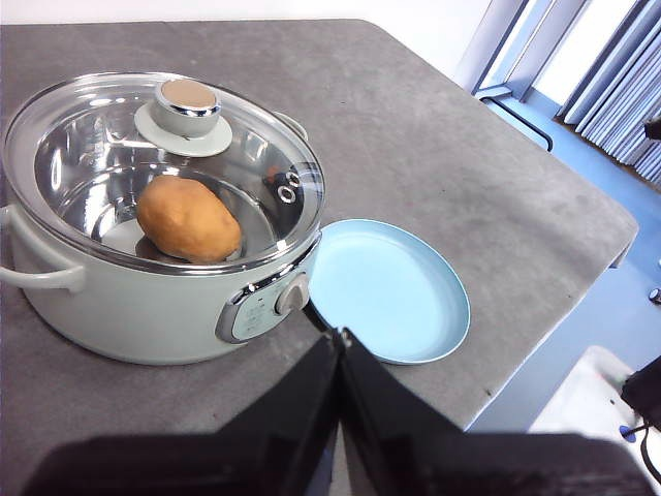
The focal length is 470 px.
Question: What's the spacing between the jaw tips and the lid at column 81, row 164 (meters)? Format: JSON
Answer: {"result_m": 0.367}

Question: What's the horizontal offset of the smooth orange-brown potato at column 182, row 216 from the tool tip in this view (meters)? Format: JSON Count right as positive.
Answer: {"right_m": -0.125}

Question: 0.59 metres forward along the gripper axis — would that still leave it short of the plate at column 382, row 284? Format: JSON
Answer: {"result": false}

Question: Sideways distance, fingertips to the plate at column 382, row 284 (meters)? Format: JSON Use signs: + is right.
Answer: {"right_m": 0.051}

Question: How much distance separates the camera from the smooth orange-brown potato at column 182, row 216 (meters)? Format: JSON
Answer: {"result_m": 0.377}

